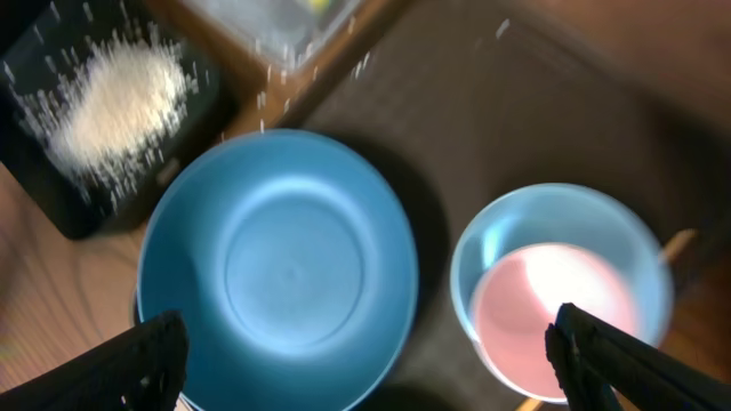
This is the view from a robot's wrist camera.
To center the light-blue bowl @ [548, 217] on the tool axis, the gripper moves 12.1 centimetres right and 3.7 centimetres down.
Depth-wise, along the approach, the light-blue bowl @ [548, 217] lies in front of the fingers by 14.5 centimetres.
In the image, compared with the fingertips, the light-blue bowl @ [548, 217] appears higher.
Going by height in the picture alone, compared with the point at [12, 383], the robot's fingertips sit higher.
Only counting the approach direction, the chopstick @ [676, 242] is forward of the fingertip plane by 15.0 centimetres.
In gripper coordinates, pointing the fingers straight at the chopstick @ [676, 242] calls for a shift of 21.7 centimetres right and 5.9 centimetres down.
